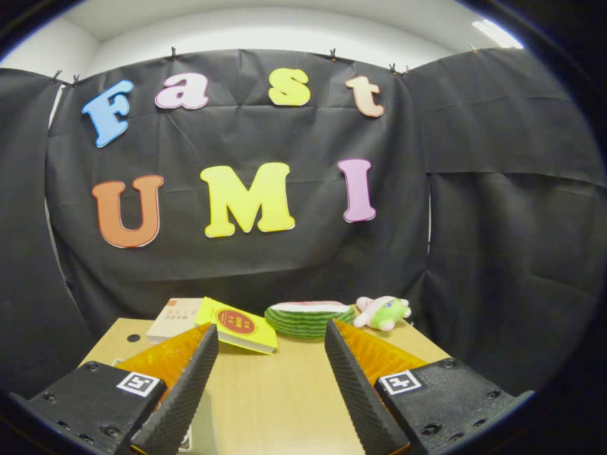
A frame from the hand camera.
Q: Give a pixel on the yellow booklet, and its distance along the optical axis in inches.
A: (240, 325), 25.2 inches
Q: watermelon-slice toy visible? (Y/N)
A: Y
Q: Not the pixel distance, the real one: how far is the spot at pixel (135, 165) from the spot at pixel (429, 375)? Tell me briefly.
A: 41.1 inches or so.
Q: Where in the image do you see a green plush, and how far from the camera (in inches)?
A: (383, 313), 28.2 inches
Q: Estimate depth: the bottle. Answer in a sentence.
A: I don't see a bottle.
Q: camera to the wooden table located at (271, 407) distance pls
Answer in a sentence.
A: That's 15.4 inches.
